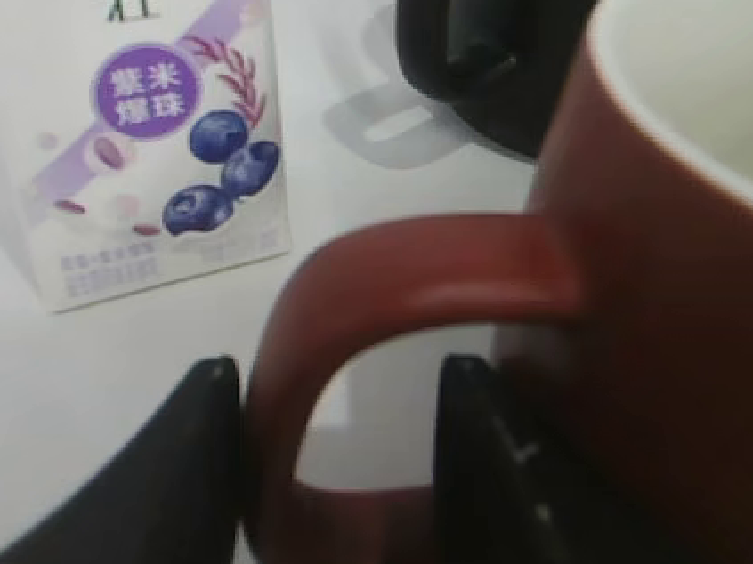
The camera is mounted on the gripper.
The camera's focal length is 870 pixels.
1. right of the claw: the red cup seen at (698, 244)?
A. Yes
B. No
A
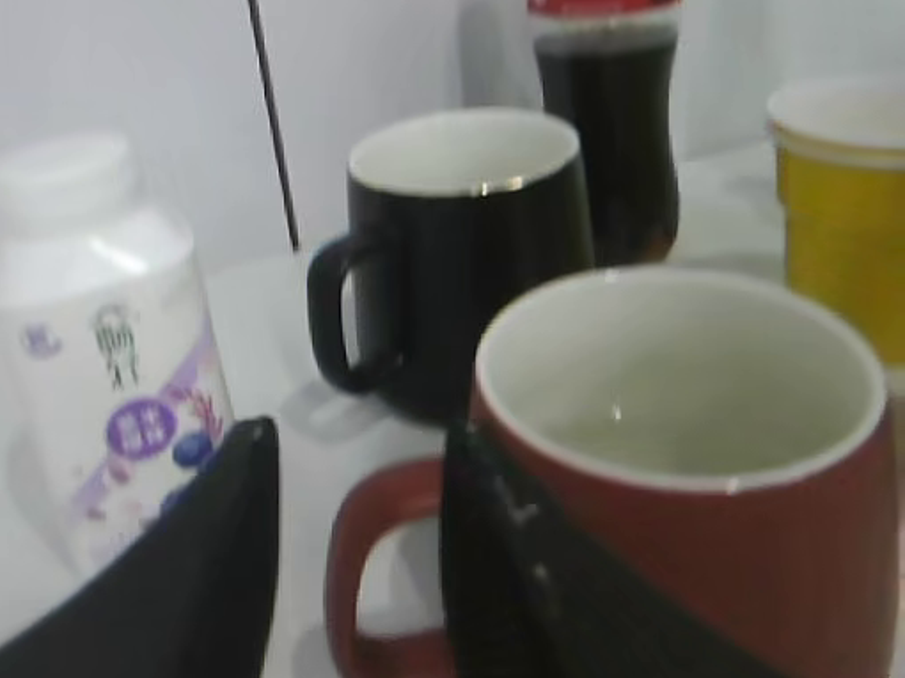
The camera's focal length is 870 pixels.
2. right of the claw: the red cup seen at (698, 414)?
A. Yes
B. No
A
